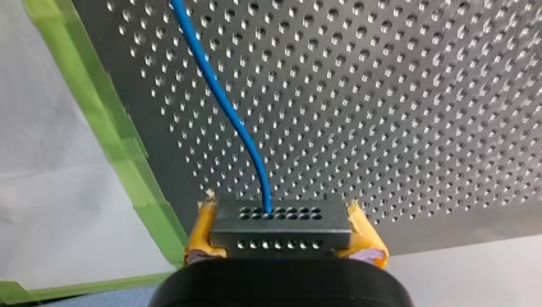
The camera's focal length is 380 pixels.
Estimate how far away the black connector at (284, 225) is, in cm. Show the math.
Physical span ≈ 4.0 cm
Endpoints: (212, 225), (349, 225)
Span in pixels = 349 - 212 = 137 px
Depth = focal length × physical span / span in pixels = 380 × 4.0 / 137 = 11.1 cm
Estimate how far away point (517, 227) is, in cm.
45.4
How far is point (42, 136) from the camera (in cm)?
39.6
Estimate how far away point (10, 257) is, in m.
0.529
